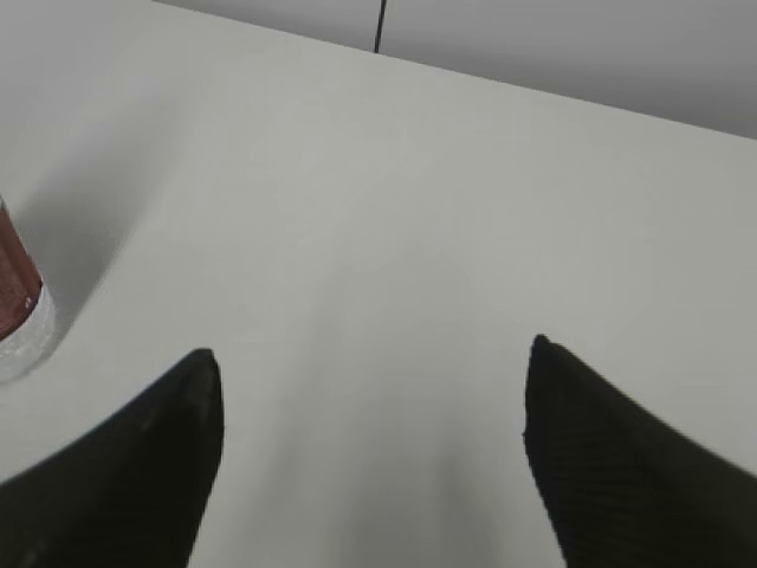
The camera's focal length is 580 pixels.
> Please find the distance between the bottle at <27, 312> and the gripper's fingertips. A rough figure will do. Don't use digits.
twenty centimetres
